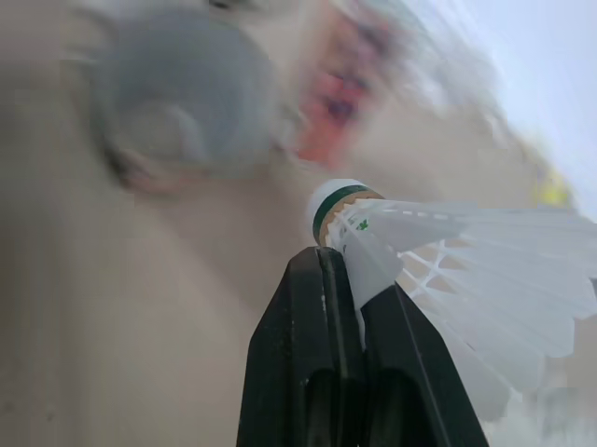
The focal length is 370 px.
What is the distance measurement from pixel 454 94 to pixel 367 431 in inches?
20.99

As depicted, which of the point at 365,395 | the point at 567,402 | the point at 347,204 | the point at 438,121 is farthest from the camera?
the point at 438,121

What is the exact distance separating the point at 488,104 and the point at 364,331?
0.657 metres

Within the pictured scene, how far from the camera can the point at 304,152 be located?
328 millimetres

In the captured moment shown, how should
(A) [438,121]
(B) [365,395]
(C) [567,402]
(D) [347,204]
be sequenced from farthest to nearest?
(A) [438,121], (C) [567,402], (D) [347,204], (B) [365,395]

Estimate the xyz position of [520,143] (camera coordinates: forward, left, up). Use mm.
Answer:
(593, -363, 133)

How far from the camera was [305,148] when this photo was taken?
1.065ft

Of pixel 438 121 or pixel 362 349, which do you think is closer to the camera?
pixel 362 349

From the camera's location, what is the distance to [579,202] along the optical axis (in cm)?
55.0

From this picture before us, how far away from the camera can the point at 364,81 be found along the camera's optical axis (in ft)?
0.903

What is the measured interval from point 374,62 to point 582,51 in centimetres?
44.6

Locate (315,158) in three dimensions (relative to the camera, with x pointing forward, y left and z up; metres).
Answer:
(0.334, -0.015, 0.060)

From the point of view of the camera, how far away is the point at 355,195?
4.15 inches

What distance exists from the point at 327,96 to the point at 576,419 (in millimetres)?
301

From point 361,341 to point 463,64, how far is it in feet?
1.846

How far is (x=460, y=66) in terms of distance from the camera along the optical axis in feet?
1.694

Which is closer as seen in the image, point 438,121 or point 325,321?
point 325,321

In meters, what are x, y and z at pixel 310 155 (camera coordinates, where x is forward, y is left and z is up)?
(0.330, -0.010, 0.062)

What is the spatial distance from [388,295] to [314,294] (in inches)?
0.53

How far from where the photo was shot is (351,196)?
0.345 ft

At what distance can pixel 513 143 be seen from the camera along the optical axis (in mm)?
593

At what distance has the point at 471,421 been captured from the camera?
0.053 m

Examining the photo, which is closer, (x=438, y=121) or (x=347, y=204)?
(x=347, y=204)
